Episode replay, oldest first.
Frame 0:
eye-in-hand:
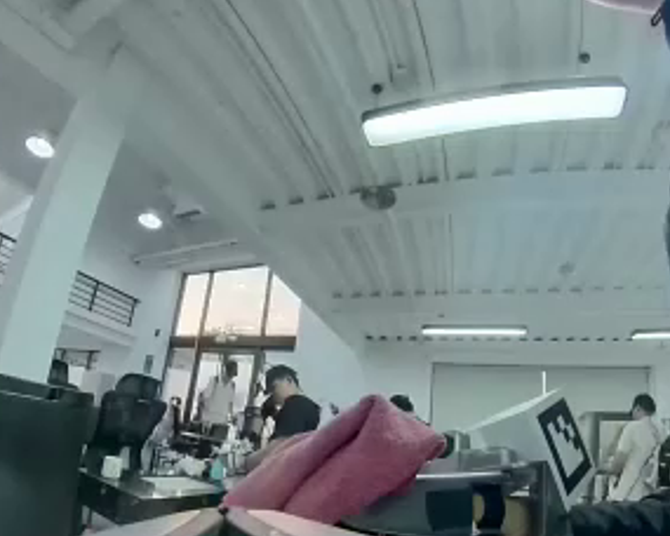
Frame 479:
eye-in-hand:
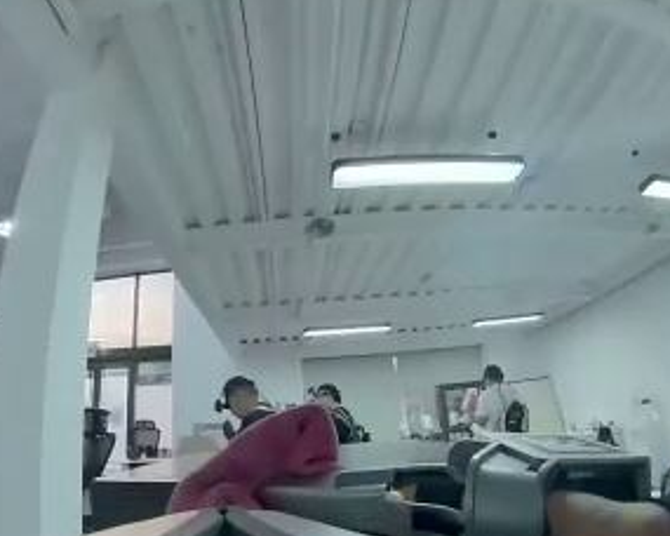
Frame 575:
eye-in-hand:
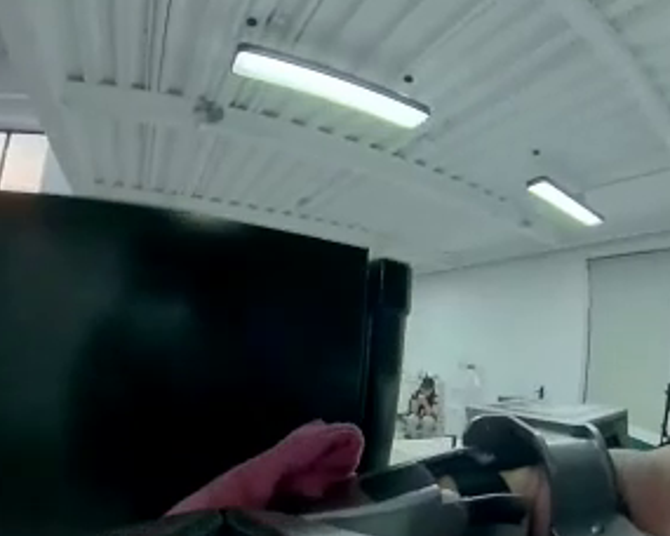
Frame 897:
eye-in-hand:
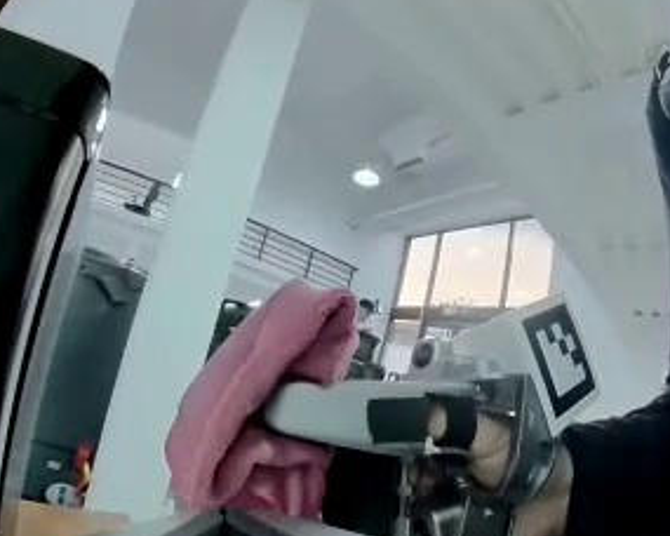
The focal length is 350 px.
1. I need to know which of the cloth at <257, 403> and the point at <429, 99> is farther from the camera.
point at <429, 99>
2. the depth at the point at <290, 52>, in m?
1.26
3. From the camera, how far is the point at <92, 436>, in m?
1.04
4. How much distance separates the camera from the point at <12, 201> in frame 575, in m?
0.12
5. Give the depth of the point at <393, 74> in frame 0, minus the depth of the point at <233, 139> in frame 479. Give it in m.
-0.28
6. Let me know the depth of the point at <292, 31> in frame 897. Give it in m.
1.28
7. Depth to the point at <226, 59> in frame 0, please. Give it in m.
1.75
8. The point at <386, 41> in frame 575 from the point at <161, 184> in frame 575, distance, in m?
3.00
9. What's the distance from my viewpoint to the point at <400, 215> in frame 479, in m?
3.13
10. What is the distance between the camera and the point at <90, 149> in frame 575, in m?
2.98
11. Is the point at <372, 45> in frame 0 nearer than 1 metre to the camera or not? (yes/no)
no
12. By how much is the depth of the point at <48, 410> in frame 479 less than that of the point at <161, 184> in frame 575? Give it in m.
3.24
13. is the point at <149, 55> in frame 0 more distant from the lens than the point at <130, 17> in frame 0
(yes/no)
yes
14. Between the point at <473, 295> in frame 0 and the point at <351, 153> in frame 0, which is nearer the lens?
point at <351, 153> in frame 0
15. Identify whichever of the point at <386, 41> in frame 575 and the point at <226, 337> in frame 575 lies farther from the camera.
point at <386, 41> in frame 575
